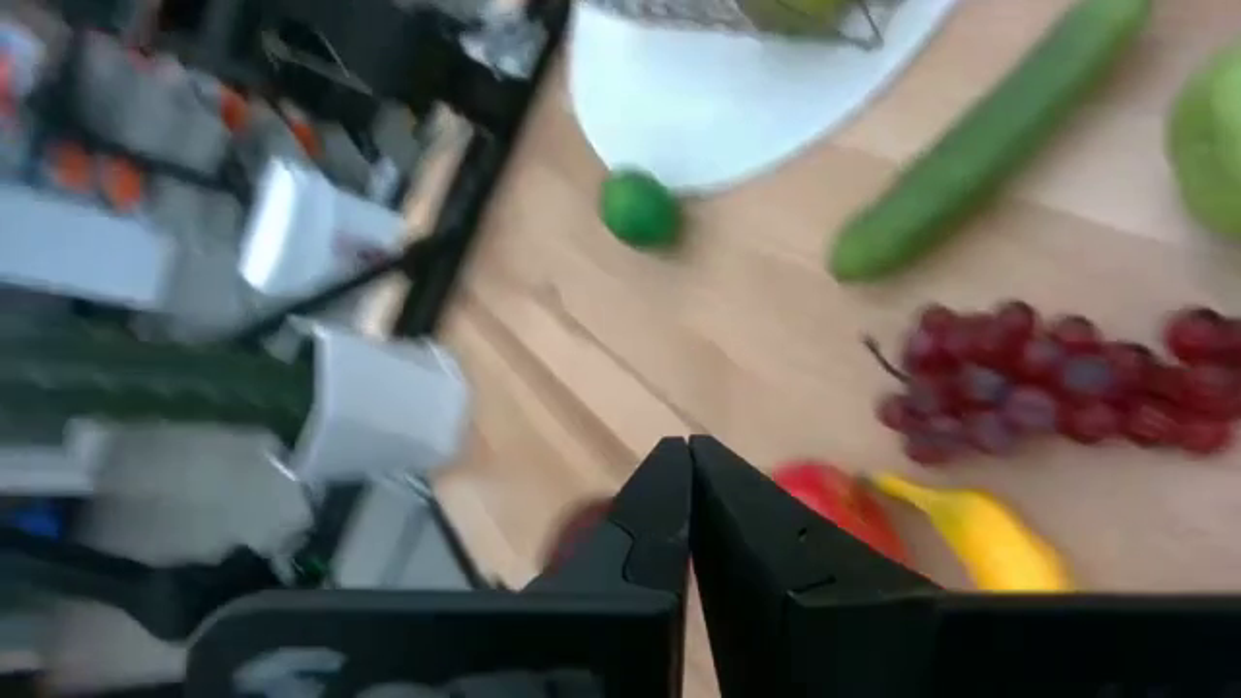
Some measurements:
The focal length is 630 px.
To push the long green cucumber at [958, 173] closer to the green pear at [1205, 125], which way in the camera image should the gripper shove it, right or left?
right
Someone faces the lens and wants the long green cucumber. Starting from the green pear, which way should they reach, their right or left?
right
